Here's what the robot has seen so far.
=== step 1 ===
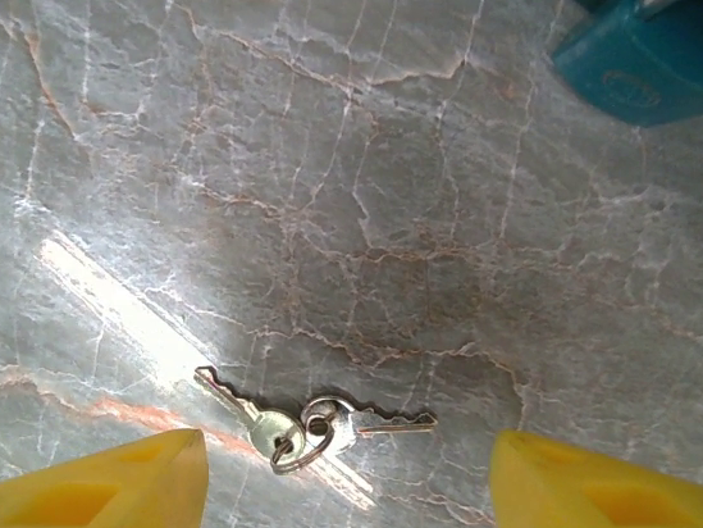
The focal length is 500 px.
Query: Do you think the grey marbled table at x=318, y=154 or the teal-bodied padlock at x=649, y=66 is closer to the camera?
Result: Going with the teal-bodied padlock.
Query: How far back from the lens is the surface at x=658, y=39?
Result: Looks like 2.8 inches.
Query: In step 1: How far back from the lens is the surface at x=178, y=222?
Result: Estimated at 4.3 inches.
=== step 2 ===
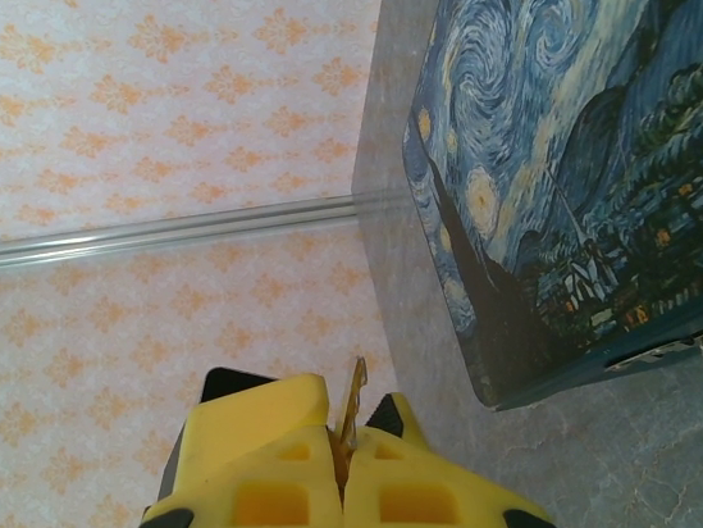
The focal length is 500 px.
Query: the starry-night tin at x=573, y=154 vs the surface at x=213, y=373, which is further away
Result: Farther: the surface at x=213, y=373
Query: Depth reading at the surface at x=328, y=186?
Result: The surface at x=328, y=186 sits about 31.6 inches away.
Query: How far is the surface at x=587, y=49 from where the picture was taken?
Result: 4.1 inches.
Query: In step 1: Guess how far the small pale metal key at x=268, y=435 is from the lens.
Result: Somewhere near 4.6 inches.
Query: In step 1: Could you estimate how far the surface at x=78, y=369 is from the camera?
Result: Its depth is about 4.6 inches.
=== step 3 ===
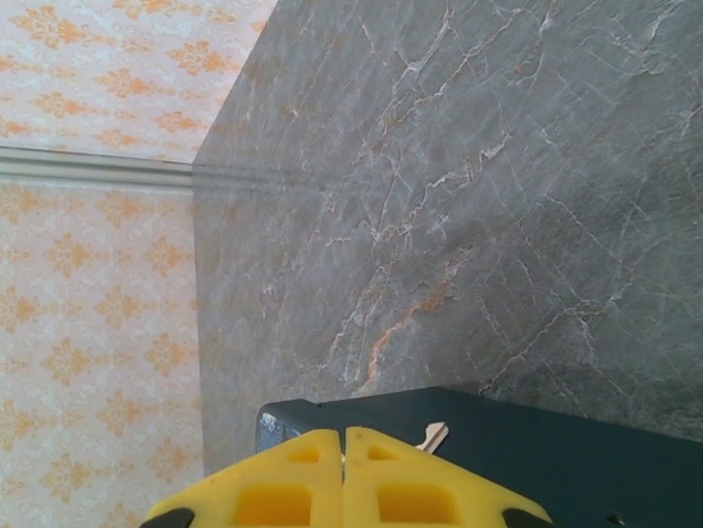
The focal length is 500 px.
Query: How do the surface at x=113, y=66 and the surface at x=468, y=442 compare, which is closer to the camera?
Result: the surface at x=468, y=442
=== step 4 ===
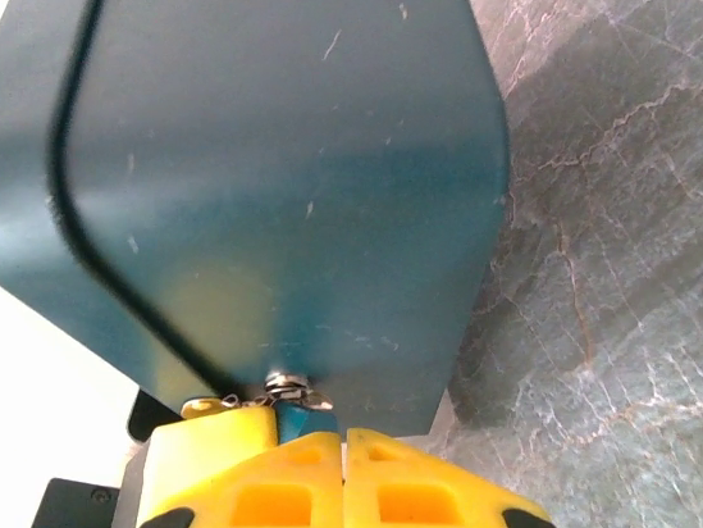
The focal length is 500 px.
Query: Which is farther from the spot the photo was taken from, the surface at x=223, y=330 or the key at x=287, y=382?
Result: Farther: the key at x=287, y=382
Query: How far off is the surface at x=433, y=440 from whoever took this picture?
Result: It's about 8.6 inches away.
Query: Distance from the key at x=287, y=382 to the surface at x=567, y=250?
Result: Around 3.5 inches, point to point.
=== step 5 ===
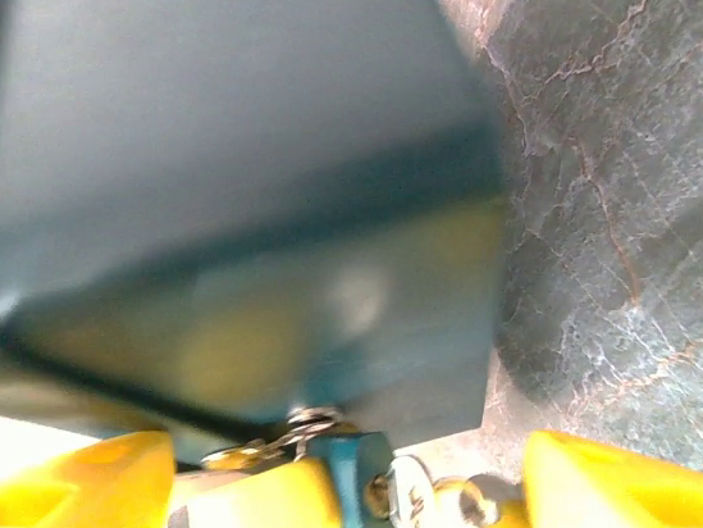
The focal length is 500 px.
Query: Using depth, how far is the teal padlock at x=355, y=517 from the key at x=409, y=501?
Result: Roughly 0.4 inches.
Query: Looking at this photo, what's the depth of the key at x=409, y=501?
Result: About 3.9 inches from the camera.
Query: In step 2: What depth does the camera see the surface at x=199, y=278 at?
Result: Maybe 31.1 inches.
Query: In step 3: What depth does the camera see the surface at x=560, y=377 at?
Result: Roughly 6.2 inches.
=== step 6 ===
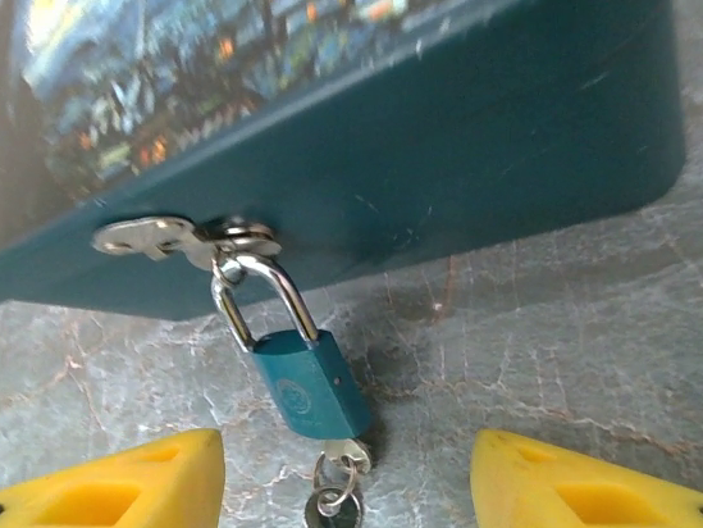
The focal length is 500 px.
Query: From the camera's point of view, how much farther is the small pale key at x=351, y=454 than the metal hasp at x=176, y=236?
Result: 1.3 inches more distance.
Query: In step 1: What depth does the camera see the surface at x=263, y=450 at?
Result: It's about 4.6 inches away.
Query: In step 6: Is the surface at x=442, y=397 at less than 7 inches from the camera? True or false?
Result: true
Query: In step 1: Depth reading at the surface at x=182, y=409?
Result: I'd estimate 4.6 inches.
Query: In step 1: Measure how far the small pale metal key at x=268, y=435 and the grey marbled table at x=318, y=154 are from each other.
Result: It's about 2.6 inches.
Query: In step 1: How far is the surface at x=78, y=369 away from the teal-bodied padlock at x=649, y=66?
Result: About 5.1 inches apart.
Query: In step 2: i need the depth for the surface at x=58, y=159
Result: Roughly 24.5 inches.
